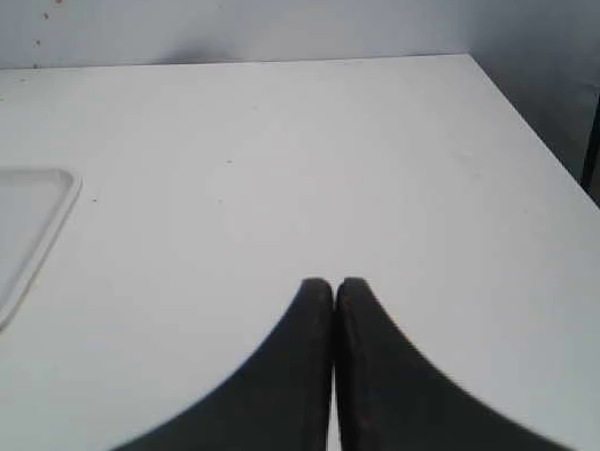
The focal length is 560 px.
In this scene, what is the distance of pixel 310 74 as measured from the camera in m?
0.684

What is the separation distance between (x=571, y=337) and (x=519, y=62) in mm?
496

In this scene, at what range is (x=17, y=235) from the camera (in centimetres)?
42.9

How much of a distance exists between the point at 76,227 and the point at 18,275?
57 mm

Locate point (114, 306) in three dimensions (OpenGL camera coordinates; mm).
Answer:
(-116, -51, -366)

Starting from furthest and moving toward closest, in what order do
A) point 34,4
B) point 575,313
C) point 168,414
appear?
point 34,4, point 575,313, point 168,414

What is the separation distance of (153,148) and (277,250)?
200 millimetres

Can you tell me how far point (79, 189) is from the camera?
479 millimetres

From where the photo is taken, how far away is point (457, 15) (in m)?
0.683

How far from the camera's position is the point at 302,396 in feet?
0.240

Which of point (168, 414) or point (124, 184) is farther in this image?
point (124, 184)

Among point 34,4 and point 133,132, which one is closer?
point 133,132

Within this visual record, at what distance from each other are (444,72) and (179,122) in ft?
1.070

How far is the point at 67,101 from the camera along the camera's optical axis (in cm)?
63.1

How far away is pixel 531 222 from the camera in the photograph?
426 millimetres

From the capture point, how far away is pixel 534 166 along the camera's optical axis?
19.36 inches

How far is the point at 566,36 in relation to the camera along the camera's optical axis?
2.291 feet

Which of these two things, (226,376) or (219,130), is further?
(219,130)

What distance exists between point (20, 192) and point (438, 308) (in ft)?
1.144

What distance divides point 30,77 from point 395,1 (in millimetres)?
450

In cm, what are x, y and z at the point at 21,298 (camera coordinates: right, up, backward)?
(-17.7, -4.6, -37.5)

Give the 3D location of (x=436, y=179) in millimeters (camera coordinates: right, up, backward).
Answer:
(117, 39, -478)

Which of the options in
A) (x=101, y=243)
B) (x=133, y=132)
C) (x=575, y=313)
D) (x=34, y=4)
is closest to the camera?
(x=575, y=313)
